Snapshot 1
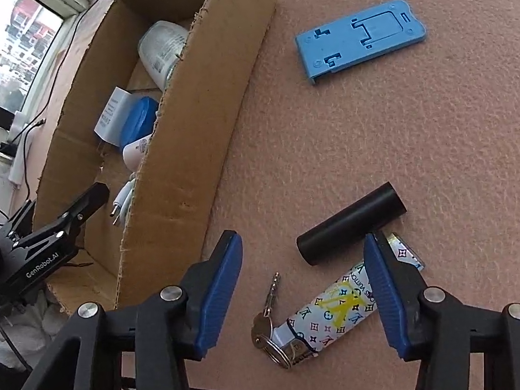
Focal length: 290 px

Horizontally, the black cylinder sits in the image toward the right.
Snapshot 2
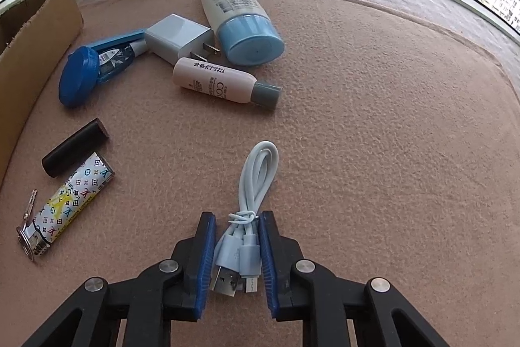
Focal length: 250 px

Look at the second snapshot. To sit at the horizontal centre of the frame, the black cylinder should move right.
